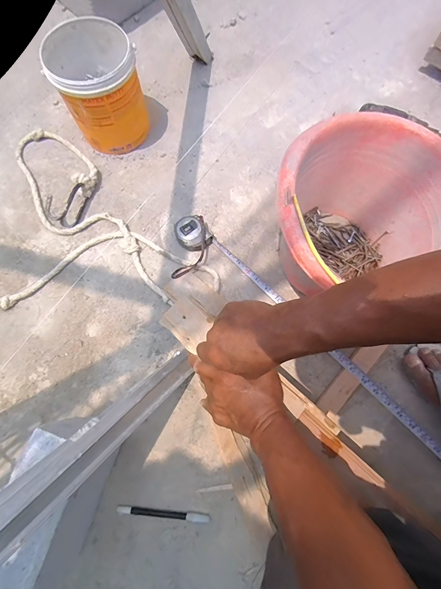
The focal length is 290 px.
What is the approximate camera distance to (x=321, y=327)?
0.854 ft

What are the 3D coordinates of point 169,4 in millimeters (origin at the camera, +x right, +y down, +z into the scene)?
(-91, -517, 521)

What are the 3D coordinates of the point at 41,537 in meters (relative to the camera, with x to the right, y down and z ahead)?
(-0.201, 0.273, 0.327)

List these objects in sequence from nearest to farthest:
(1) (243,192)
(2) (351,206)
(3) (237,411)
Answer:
(3) (237,411) → (2) (351,206) → (1) (243,192)

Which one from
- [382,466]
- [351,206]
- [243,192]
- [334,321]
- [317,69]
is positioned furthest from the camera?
[317,69]

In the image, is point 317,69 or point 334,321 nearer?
point 334,321

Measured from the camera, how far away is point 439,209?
442 mm

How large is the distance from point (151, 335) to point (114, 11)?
2.707 ft

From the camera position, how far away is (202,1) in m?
0.765

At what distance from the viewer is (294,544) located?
0.738ft

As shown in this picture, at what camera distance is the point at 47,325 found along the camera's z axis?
1.787ft

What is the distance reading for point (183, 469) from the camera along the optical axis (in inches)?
19.06

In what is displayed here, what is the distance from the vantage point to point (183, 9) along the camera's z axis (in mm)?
533

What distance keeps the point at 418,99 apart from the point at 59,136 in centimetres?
82.8

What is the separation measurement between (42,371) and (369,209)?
66.7cm

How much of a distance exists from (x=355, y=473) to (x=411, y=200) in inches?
16.67

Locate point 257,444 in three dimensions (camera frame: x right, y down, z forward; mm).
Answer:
(42, 171, 333)

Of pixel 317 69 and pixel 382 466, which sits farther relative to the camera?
pixel 317 69

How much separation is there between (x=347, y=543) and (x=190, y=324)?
0.276 meters

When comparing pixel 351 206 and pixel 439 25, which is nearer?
pixel 351 206

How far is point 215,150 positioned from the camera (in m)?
0.636

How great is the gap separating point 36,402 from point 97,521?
21.9 centimetres

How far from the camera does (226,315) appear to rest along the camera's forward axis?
12.97 inches
